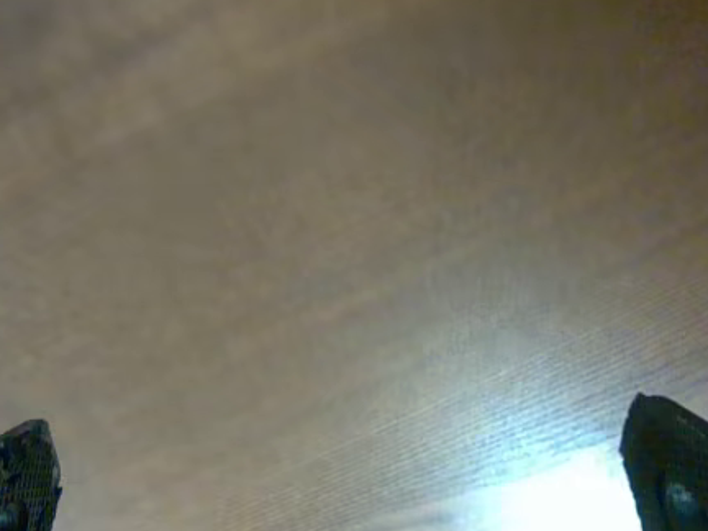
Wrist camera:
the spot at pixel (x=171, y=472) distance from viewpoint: 0.288 m
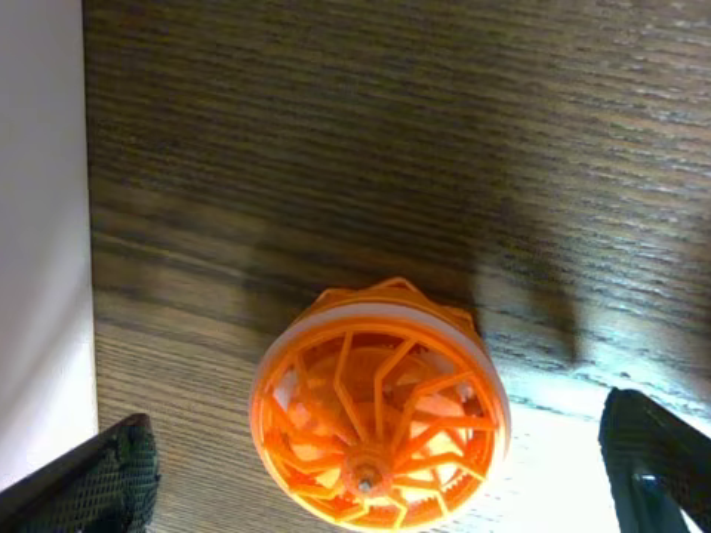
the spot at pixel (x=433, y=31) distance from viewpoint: 0.096 m
